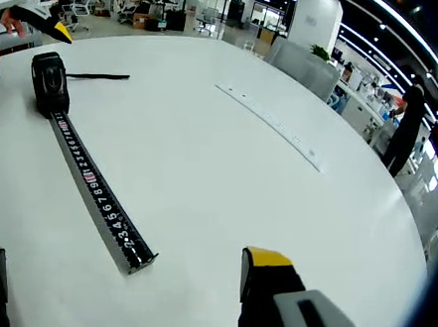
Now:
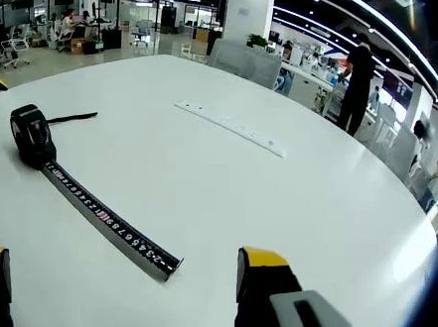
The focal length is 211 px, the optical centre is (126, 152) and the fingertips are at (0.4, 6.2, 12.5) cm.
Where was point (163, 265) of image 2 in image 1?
[132, 254]
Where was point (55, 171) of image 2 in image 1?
[61, 122]
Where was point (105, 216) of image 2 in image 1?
[92, 178]
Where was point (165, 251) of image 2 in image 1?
[141, 237]
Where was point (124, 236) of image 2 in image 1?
[102, 205]
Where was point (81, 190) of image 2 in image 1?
[79, 146]
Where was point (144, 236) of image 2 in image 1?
[124, 212]
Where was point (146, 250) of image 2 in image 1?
[120, 229]
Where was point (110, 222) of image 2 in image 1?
[94, 186]
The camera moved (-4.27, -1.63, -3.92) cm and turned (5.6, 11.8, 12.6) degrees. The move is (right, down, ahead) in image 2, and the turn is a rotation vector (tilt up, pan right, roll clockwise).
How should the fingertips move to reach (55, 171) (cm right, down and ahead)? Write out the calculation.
Same point in image 1: (61, 122)
Lens distortion: small
With the camera's turn undone = (61, 122) rotated by (-5.6, -11.8, -12.6) degrees = (7, 162)
Parallax in x = 7 − 55 = -48 px
Pixels from centre = 7 − 126 = -119 px
Depth = (focal length × move right − pixels from centre × move ahead) / parallax = (211 × (-4.27) − (-119) × (-3.92)) / (-48) = (-900.97 − 466.48) / (-48) = -1367.45 / (-48) = 28.5 cm
Right of the camera ≈ -10.1 cm
Down from the camera ≈ 2.7 cm
Offset = (right, down, depth) − fingertips = (-10.1, 2.7, 28.5) − (0.4, 6.2, 12.5) = (-10.5, -3.5, 16.0) cm
Between the fingers? no
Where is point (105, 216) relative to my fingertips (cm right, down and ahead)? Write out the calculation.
Same point in image 1: (92, 178)
Lens distortion: small
With the camera's turn undone = (92, 178) rotated by (-5.6, -11.8, -12.6) degrees = (54, 214)
Parallax in x = 54 − 105 = -51 px
Pixels from centre = 54 − 126 = -72 px
Depth = (focal length × move right − pixels from centre × move ahead) / parallax = (211 × (-4.27) − (-72) × (-3.92)) / (-51) = (-900.97 − 282.24) / (-51) = -1183.21 / (-51) = 23.2 cm
Right of the camera ≈ -2.3 cm
Down from the camera ≈ 7.3 cm
Offset = (right, down, depth) − fingertips = (-2.3, 7.3, 23.2) − (0.4, 6.2, 12.5) = (-2.7, 1.1, 10.7) cm
Between the fingers? no
